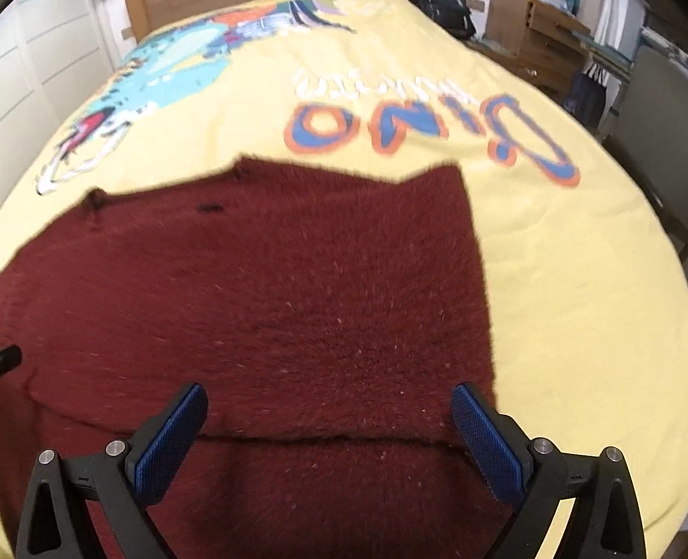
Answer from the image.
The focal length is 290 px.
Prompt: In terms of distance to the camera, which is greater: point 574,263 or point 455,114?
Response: Point 455,114.

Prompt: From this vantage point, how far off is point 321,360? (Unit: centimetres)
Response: 14.0 centimetres.

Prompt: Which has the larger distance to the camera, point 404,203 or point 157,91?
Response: Point 157,91.

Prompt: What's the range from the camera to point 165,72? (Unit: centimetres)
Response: 53.5 centimetres.

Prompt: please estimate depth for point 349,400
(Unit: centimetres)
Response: 12.8 centimetres.

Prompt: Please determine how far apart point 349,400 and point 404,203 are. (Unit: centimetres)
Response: 11.9 centimetres.

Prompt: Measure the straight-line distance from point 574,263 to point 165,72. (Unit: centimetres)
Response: 93.9 centimetres.

